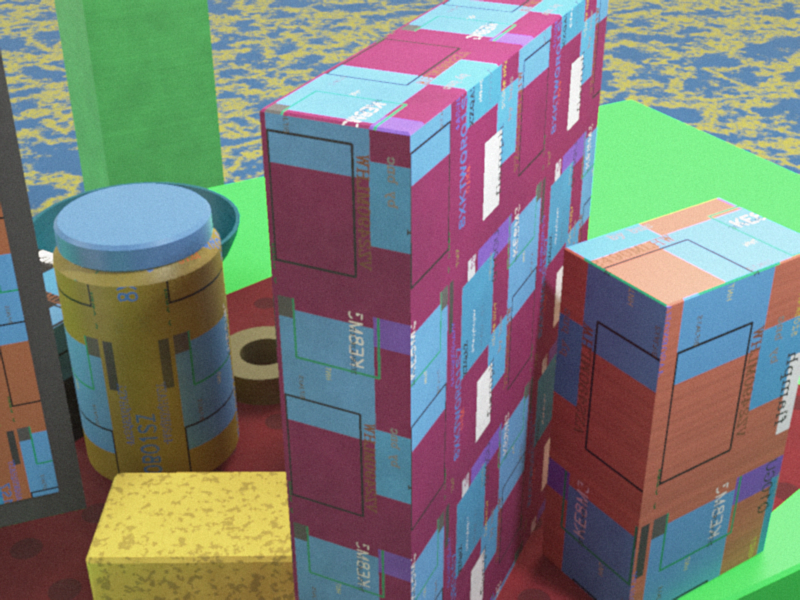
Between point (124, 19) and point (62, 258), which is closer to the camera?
point (62, 258)

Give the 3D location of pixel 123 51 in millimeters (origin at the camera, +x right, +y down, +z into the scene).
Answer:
(-458, -411, 1820)

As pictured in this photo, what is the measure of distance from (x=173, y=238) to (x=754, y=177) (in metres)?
0.62

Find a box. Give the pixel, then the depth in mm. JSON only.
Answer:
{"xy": [671, 400], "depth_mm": 458}

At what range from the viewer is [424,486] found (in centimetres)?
39.9

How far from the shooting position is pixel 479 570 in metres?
0.49

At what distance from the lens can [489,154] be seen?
389 millimetres

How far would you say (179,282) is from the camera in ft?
1.80

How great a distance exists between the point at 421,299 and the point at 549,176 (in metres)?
0.13

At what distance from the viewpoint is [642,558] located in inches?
19.56

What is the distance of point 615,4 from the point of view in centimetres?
384.9

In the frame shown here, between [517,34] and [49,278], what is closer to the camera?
[517,34]

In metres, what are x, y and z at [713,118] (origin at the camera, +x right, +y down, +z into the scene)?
(0.811, -0.470, 2.846)

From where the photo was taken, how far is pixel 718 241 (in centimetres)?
47.8

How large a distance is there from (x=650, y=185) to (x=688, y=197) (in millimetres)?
38

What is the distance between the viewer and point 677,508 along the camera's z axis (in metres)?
0.50

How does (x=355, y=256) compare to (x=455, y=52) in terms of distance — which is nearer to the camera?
(x=355, y=256)

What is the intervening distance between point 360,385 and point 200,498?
195 mm
